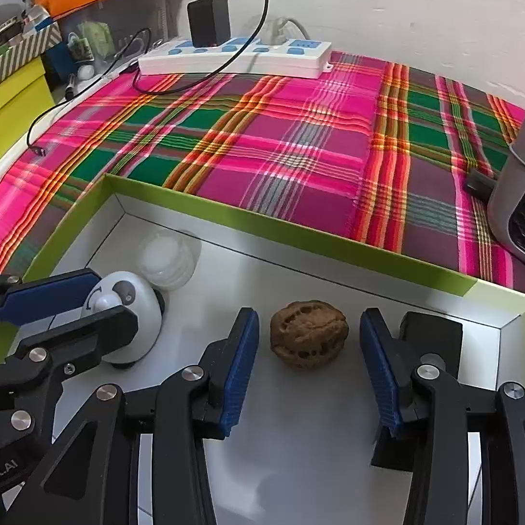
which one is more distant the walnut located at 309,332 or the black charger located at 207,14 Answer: Probably the black charger.
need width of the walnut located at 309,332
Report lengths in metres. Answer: 0.030 m
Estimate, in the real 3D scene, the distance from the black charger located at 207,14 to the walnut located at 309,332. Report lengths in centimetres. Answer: Approximately 35.7 cm.
